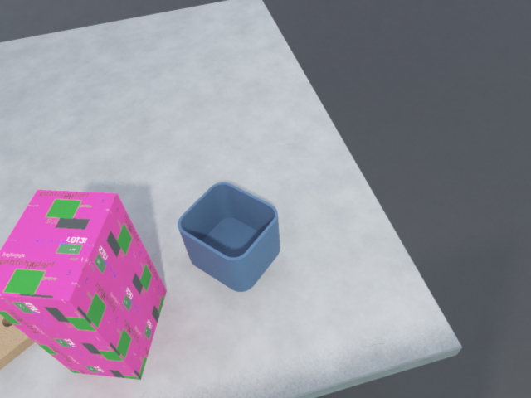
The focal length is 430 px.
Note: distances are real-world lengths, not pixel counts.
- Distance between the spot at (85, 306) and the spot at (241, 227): 12.2 inches
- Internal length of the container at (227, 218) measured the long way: 4.3 inches
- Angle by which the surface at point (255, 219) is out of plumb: 0°
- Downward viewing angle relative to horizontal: 50°
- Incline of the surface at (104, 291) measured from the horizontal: 90°
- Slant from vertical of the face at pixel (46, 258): 90°
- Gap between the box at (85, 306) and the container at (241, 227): 2.1 inches
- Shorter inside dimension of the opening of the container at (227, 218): 3.8 inches
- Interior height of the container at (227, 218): 3.2 inches
